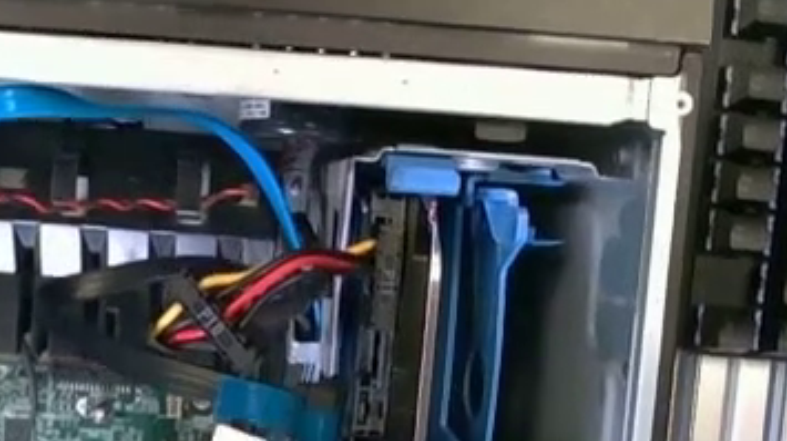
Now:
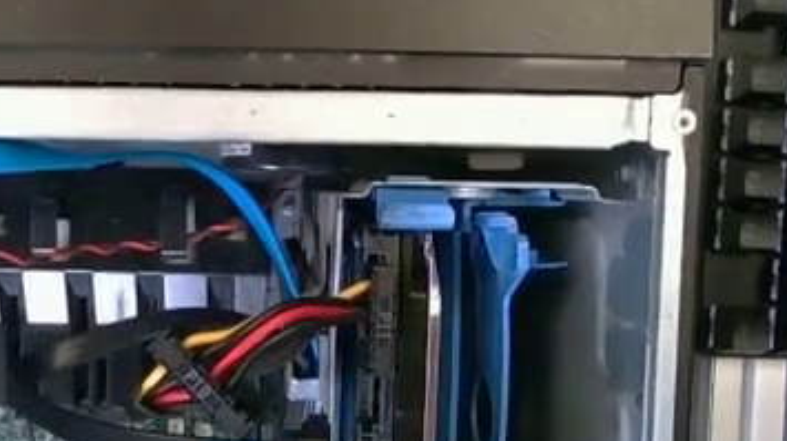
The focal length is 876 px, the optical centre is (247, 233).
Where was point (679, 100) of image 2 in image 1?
[677, 83]
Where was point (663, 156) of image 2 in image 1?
[660, 135]
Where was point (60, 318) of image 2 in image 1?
[74, 270]
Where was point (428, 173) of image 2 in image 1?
[437, 143]
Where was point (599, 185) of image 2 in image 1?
[598, 163]
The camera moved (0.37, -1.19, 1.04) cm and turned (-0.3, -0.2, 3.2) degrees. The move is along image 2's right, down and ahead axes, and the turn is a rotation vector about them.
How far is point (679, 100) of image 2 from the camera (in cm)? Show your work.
Same point in image 1: (677, 83)
Lens distortion: small
With the camera's turn undone = (677, 83) rotated by (0.3, 0.2, -3.2) degrees = (672, 54)
Parallax in y = 54 - 100 = -46 px
Pixels from centre = 54 - 233 = -179 px
Depth = (focal length · move down - pixels from centre · move ahead) / parallax = (876 · (-1.19) - (-179) · 1.04) / (-46) = (-1042.44 - (-186.16)) / (-46) = -856.28 / (-46) = 18.6 cm
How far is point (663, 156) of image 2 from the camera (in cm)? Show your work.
Same point in image 1: (660, 135)
Lens distortion: small
With the camera's turn undone = (660, 135) rotated by (0.3, 0.2, -3.2) degrees = (658, 107)
Parallax in y = 107 - 156 = -49 px
Pixels from centre = 107 - 233 = -126 px
Depth = (focal length · move down - pixels from centre · move ahead) / parallax = (876 · (-1.19) - (-126) · 1.04) / (-49) = (-1042.44 - (-131.04)) / (-49) = -911.4 / (-49) = 18.6 cm
